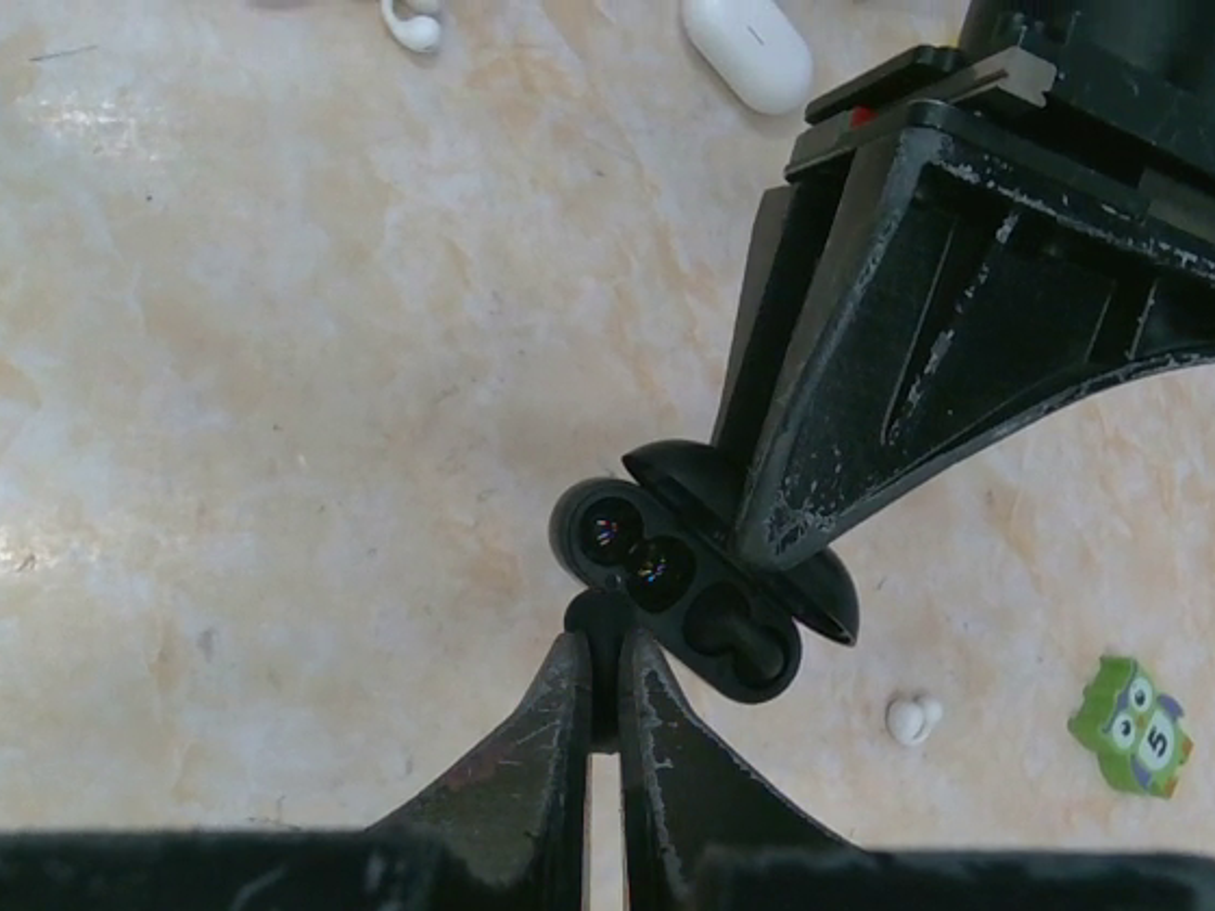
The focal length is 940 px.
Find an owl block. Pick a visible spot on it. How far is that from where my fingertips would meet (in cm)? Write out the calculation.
Where the fingertips would meet: pixel (611, 656), depth ≈ 14.9 cm
Owl block: pixel (1131, 716), depth ≈ 48.1 cm
Forward = object depth - fingertip depth = 48.1 - 14.9 = 33.2 cm
Right of the fingertips ≈ 25.9 cm
Down from the fingertips ≈ 7.7 cm
Distance = sqrt(forward^2 + right^2 + down^2) = sqrt(33.2^2 + 25.9^2 + 7.7^2) = 42.8 cm
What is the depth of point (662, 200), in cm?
39.3
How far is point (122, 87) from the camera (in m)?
0.30
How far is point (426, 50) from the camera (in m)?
0.35
